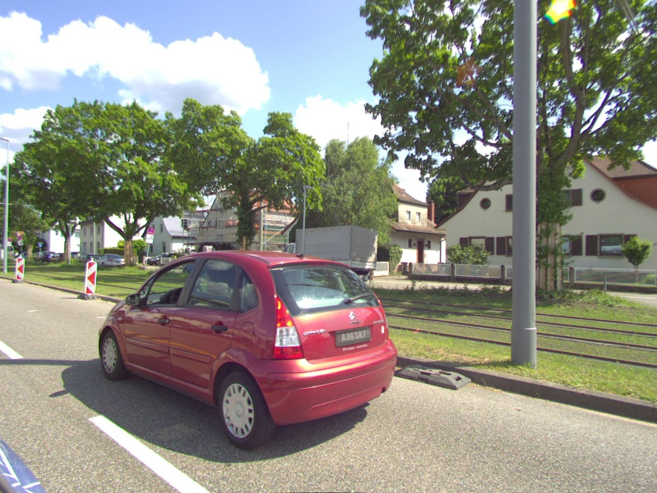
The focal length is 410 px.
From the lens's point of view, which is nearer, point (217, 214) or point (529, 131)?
point (529, 131)

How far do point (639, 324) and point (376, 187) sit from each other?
70.4 feet

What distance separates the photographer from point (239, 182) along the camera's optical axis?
78.7 feet

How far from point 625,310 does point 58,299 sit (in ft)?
54.1

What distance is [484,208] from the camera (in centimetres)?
2879

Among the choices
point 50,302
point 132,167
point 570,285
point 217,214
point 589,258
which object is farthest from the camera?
point 217,214

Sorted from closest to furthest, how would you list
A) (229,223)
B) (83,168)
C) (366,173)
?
(366,173) → (83,168) → (229,223)

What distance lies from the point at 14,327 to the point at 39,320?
3.63ft

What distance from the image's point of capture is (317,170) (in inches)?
874

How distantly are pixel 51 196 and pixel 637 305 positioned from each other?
53446mm

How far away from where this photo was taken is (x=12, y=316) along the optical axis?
909 centimetres

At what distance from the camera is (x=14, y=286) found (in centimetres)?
1774

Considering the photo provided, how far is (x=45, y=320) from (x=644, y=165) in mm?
30673

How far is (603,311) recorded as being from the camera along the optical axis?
35.2 feet

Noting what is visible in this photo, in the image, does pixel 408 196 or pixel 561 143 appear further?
pixel 408 196

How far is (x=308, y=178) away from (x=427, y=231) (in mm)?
19116

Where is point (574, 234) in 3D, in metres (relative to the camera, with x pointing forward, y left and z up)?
(13.72, -8.16, 0.39)

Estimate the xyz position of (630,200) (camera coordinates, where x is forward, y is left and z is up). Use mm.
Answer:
(23207, -16950, 2496)

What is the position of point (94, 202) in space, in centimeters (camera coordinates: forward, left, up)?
(3431, 1978, 359)

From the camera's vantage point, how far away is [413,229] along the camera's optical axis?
1419 inches

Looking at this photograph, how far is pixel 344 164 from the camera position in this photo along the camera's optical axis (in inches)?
1177

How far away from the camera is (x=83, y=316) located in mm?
9440

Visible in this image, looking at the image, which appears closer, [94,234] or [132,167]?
[132,167]
